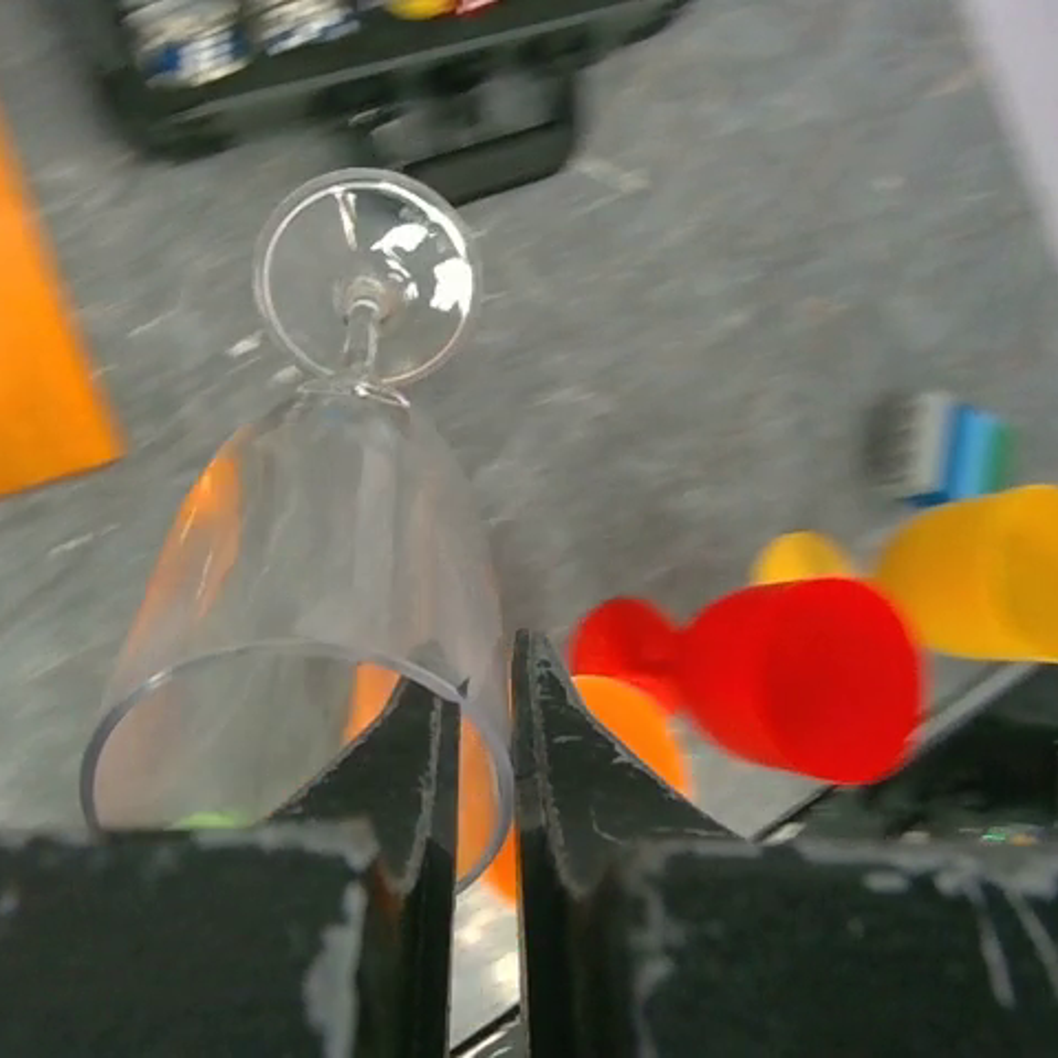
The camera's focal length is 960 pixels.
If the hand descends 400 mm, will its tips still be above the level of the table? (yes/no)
No
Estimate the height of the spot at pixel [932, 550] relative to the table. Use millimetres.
127
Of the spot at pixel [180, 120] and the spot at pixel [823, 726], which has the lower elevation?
spot at pixel [180, 120]
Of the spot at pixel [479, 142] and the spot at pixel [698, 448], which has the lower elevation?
spot at pixel [698, 448]
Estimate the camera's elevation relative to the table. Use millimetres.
453
